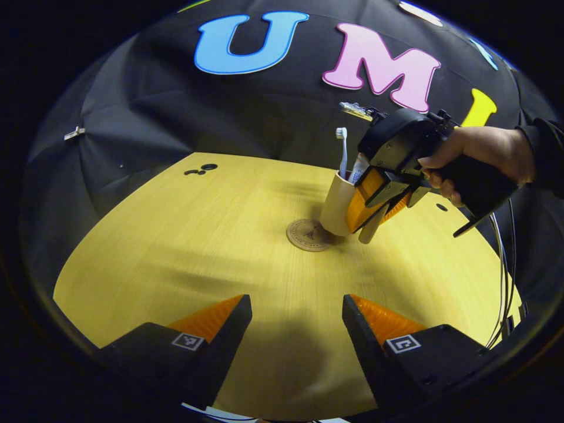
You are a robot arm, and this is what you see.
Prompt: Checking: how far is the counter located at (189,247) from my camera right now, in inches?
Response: 11.1 in

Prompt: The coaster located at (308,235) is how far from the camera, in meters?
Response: 0.339 m

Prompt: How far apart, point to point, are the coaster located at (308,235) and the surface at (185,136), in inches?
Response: 22.1 in

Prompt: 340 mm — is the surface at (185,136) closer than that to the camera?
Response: no

